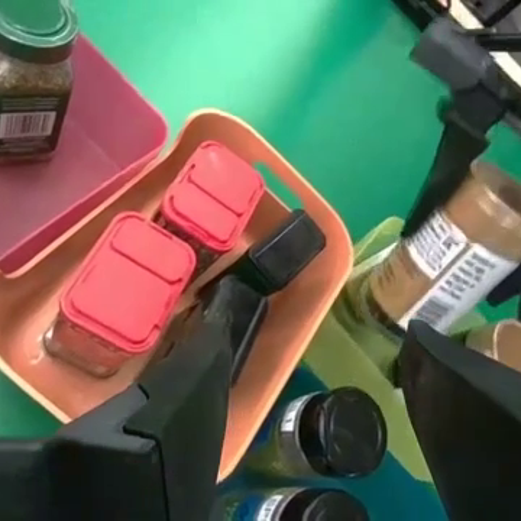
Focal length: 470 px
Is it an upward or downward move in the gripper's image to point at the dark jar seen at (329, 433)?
down
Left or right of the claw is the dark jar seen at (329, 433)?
right
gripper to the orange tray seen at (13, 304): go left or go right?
left
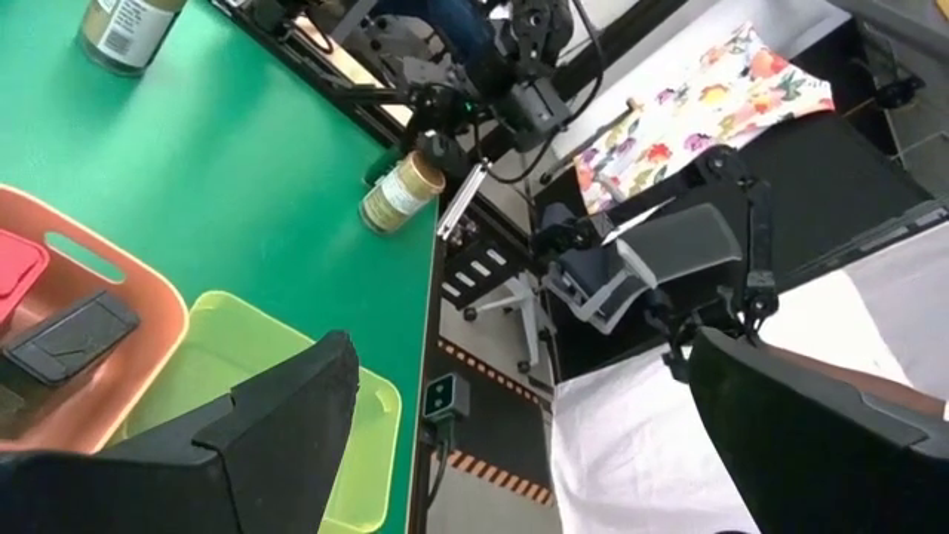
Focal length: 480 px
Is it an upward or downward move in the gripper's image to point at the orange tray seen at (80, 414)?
down
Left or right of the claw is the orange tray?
left
